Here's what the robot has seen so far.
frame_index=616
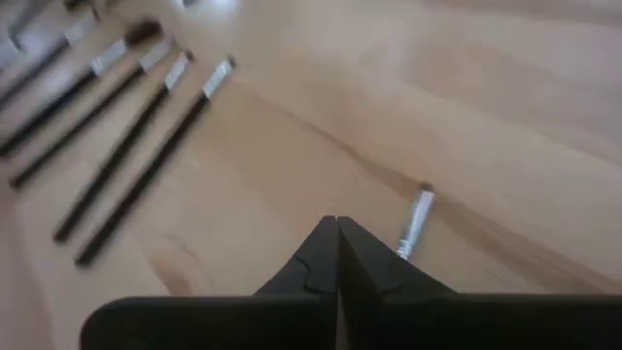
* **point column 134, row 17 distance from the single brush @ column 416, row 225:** 25 centimeters
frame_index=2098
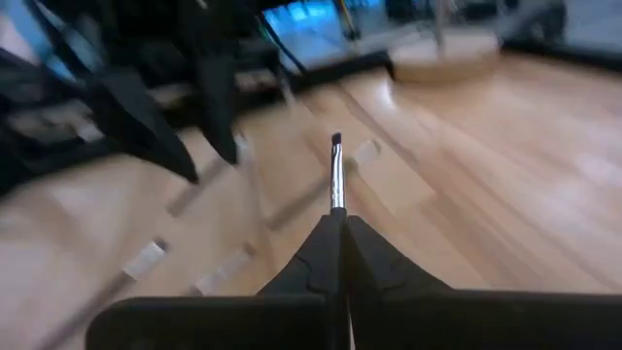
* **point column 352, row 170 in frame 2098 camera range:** 29 centimeters
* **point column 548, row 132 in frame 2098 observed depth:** 27 centimeters
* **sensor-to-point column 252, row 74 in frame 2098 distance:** 25 centimeters
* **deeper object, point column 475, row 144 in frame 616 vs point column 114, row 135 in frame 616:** point column 114, row 135 in frame 616
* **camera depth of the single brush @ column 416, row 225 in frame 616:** 11 centimeters
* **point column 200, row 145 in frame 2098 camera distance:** 41 centimeters
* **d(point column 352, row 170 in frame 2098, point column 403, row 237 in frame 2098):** 9 centimeters
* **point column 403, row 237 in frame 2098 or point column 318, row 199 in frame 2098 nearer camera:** point column 403, row 237 in frame 2098
